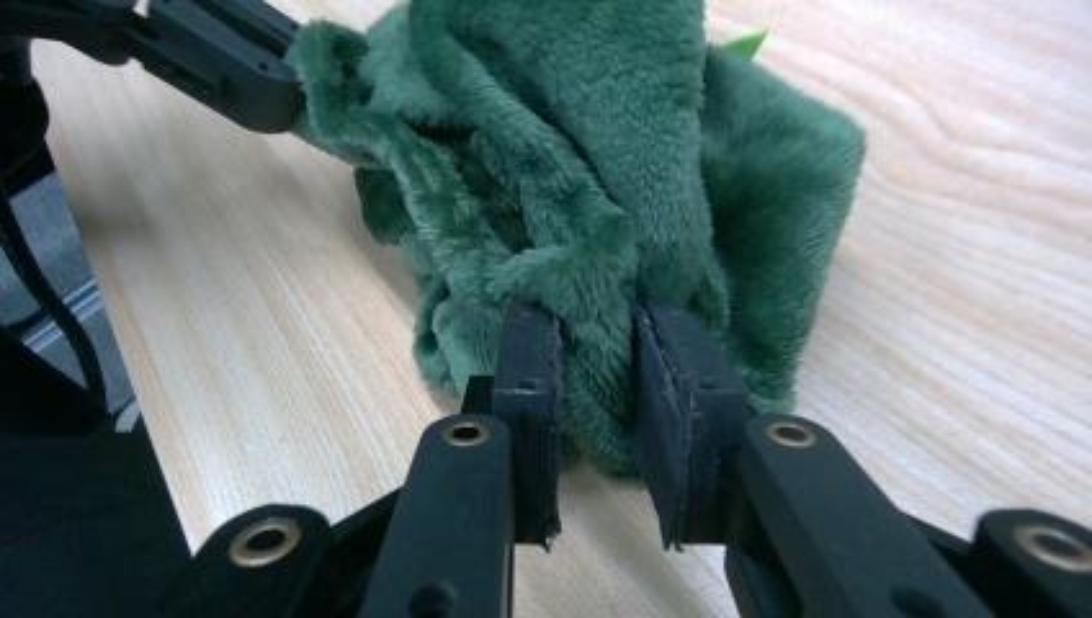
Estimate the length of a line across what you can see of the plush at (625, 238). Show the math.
Physical size ≈ 12.4 cm
Edge pixels: (377, 238), (835, 238)
Size in the image = 835 - 377 = 458 px
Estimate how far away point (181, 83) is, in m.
0.156
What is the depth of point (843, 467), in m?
0.061
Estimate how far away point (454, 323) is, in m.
0.118
